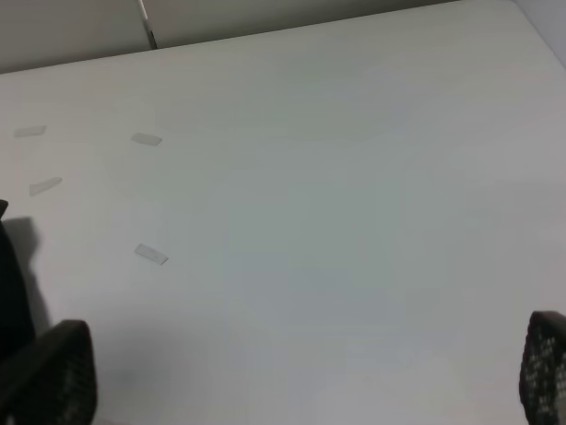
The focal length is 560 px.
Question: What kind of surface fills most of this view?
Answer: A smooth, pale tabletop

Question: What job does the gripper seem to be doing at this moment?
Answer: No clear task is visible, as the gripper is just over a mostly empty surface.

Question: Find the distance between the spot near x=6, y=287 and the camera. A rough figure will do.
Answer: ~18 in.

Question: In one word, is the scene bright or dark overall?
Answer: Bright

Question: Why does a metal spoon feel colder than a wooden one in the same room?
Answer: Metal conducts heat away from your hand faster than wood does.

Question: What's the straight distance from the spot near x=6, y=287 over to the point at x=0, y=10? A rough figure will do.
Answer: ~14 in.

